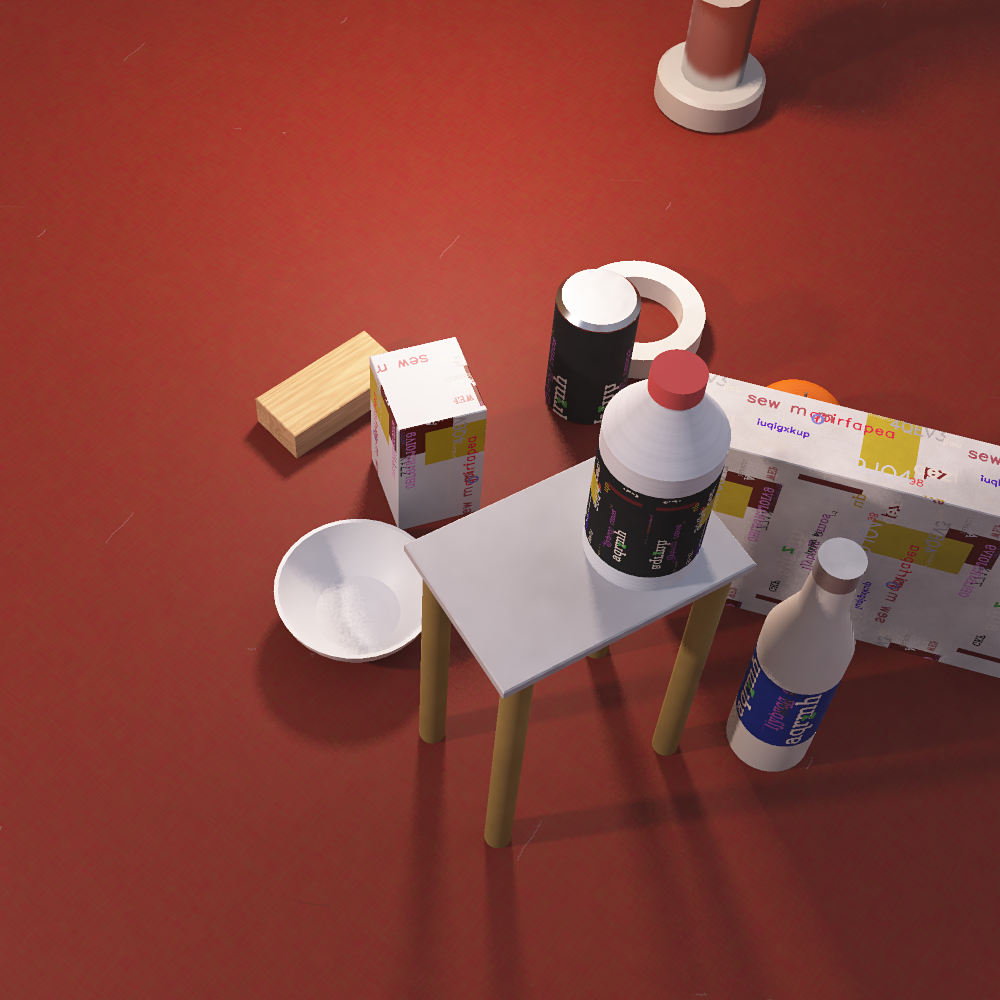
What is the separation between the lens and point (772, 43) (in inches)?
61.56

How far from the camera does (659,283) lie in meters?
1.331

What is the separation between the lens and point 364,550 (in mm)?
1161

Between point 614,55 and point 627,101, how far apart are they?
69mm

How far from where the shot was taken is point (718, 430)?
31.86 inches

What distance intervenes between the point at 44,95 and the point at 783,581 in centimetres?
84.8

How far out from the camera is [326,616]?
3.745 ft

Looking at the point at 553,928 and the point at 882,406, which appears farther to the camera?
the point at 882,406

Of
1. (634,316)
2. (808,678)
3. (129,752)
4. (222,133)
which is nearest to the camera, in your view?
(808,678)

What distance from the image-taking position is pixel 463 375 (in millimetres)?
1123

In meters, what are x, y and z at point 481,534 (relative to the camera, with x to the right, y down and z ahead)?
(-0.011, 0.020, 0.908)

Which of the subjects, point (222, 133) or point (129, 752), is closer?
point (129, 752)

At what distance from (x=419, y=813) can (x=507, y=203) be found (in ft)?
1.980

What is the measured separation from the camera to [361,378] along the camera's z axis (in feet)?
4.076

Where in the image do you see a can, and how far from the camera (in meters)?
(591, 343), 1.178 meters

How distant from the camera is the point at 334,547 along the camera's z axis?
115.6 cm

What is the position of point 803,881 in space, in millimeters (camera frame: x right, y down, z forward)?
(206, 259, 1046)

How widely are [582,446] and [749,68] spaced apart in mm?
473
